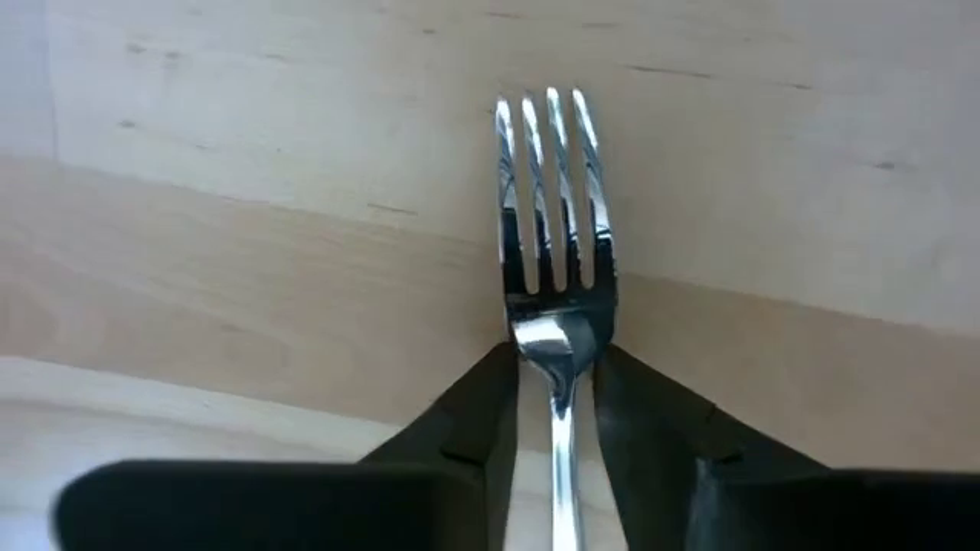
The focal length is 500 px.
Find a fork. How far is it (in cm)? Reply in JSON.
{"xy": [559, 319], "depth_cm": 10.0}
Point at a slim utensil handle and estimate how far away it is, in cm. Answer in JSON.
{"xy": [567, 519], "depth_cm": 11.9}
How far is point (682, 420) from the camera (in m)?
0.069
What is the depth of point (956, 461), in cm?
11.1
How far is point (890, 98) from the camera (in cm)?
8.8
